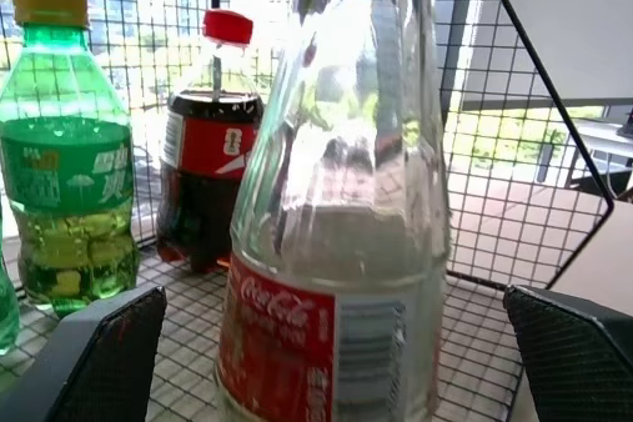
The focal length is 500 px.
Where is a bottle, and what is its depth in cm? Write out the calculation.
Pixel: (326, 370)
Edge pixels: (232, 259), (442, 277)
Apparent size = sqrt((442 - 232)**2 + (277 - 259)**2) = 211 px
Actual size ~ 4.4 cm
Distance from the camera = focal length * actual size / apparent size = 500 * 4.4 / 211 = 10.4 cm
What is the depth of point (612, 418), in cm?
6.8
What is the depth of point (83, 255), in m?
0.248
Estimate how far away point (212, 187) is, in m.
0.300
